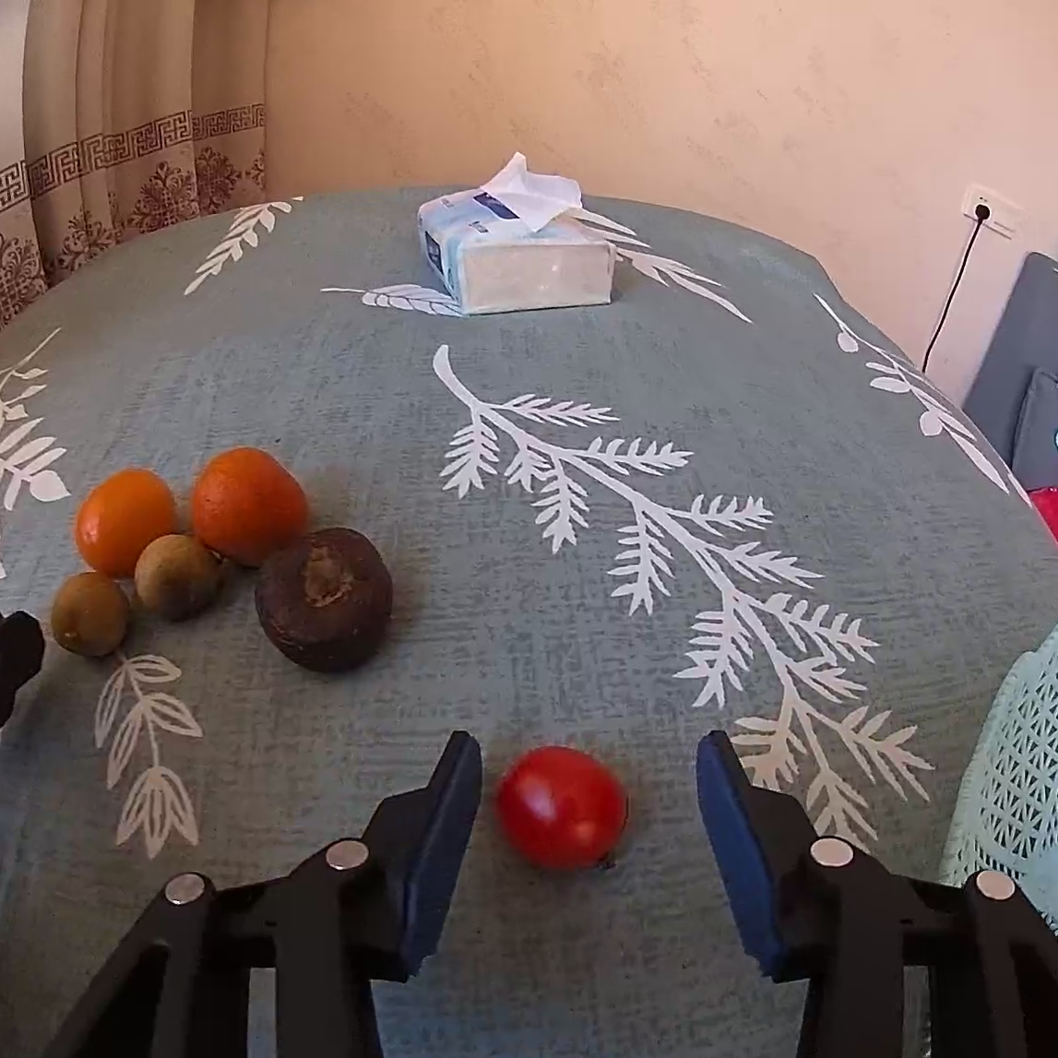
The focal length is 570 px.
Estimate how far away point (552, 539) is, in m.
0.18
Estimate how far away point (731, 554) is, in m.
0.19
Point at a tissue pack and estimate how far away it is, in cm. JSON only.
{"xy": [495, 264], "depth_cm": 25.9}
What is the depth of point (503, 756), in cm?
13.5
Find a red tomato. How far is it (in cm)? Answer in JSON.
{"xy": [562, 809], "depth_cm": 10.8}
